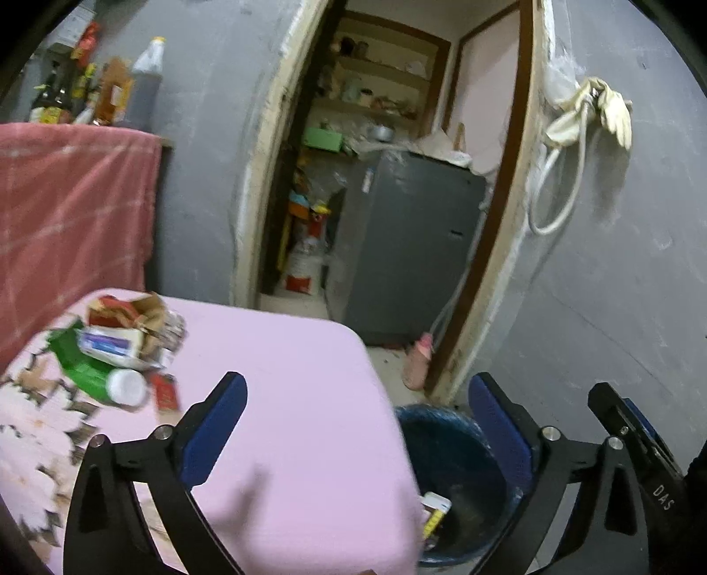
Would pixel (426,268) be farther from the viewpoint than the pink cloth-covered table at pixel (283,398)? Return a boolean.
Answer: True
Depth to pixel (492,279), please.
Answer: 75.2 cm
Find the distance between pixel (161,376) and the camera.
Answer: 20.1 cm
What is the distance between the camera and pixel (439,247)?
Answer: 107.5 cm
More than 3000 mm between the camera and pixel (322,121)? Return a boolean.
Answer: False
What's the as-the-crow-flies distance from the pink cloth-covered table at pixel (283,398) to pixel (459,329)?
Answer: 76.1 cm
